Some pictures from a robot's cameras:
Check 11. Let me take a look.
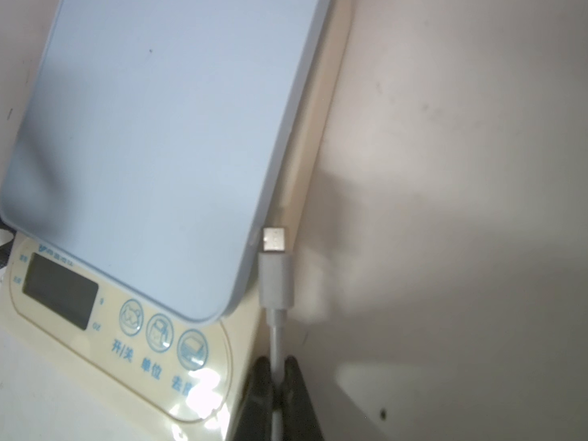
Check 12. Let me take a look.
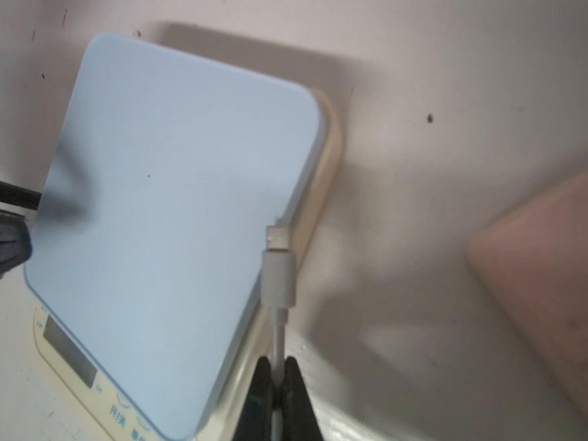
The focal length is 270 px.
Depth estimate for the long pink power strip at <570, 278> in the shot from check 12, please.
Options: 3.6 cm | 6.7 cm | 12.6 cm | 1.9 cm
6.7 cm
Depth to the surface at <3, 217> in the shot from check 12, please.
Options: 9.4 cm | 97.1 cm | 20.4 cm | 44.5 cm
9.4 cm
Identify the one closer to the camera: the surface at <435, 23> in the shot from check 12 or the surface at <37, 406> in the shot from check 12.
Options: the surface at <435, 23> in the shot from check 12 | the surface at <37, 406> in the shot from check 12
the surface at <435, 23> in the shot from check 12
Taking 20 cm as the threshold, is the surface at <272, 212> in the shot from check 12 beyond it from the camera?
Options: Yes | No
No
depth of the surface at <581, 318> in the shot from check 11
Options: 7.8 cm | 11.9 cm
7.8 cm
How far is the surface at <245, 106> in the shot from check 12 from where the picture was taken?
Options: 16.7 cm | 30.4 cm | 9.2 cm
9.2 cm
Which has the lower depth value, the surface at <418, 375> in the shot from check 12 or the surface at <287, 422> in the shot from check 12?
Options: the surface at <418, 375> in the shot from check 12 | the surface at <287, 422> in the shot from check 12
the surface at <287, 422> in the shot from check 12
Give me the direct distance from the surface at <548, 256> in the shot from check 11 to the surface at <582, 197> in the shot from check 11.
1.8 cm
